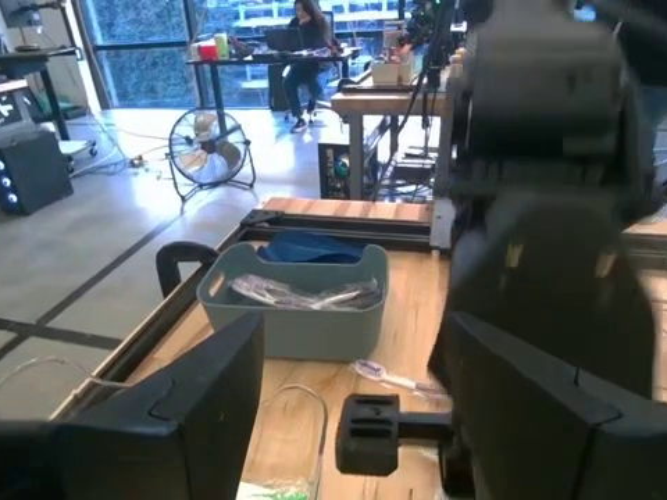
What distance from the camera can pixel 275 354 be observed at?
0.486m

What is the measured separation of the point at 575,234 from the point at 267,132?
451.1 cm

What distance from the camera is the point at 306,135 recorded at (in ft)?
14.474

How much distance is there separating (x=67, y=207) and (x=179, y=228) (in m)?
1.098

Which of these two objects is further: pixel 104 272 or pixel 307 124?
pixel 307 124

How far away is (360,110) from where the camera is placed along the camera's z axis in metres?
1.884

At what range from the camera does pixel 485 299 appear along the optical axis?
0.137 m

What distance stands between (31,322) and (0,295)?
15.64 inches

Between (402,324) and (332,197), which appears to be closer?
(402,324)

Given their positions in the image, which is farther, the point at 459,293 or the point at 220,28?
the point at 220,28

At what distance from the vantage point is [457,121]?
198mm

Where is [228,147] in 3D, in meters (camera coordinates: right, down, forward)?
(-0.804, -0.781, 3.431)

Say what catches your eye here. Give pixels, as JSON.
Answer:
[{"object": "grey bin", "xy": [289, 300]}]

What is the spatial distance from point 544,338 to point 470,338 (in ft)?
0.181

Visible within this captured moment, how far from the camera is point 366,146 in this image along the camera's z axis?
2068 millimetres

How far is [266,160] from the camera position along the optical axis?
3988 millimetres

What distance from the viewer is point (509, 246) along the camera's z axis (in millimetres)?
134

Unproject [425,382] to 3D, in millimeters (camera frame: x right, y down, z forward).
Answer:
(93, 134, 456)
